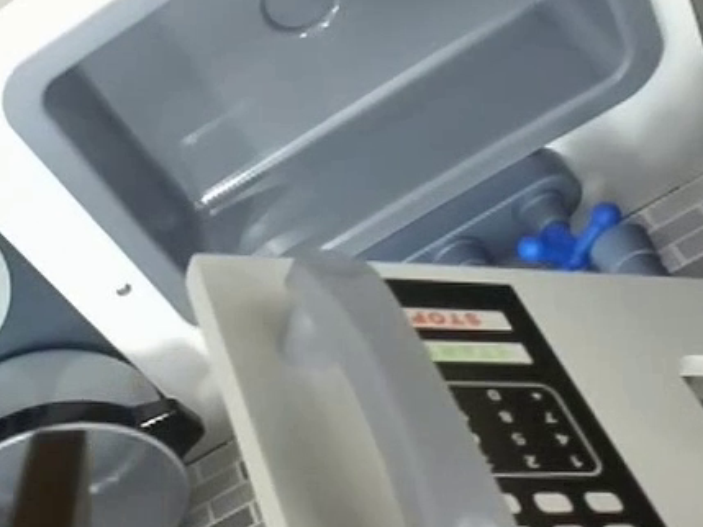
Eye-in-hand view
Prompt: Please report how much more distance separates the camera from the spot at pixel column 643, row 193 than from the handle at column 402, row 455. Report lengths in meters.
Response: The gap is 0.415 m.

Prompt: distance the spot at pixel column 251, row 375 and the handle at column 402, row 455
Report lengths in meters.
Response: It's about 0.057 m.

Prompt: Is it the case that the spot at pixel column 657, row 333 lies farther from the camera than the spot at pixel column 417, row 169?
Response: No.

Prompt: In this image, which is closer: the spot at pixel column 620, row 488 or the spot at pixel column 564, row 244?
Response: The spot at pixel column 620, row 488 is the nearer one.

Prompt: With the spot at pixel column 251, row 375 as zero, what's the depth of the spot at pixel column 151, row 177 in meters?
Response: 0.334 m, approximately.

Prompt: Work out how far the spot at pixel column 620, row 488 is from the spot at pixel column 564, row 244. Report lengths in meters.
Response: Straight line: 0.283 m.

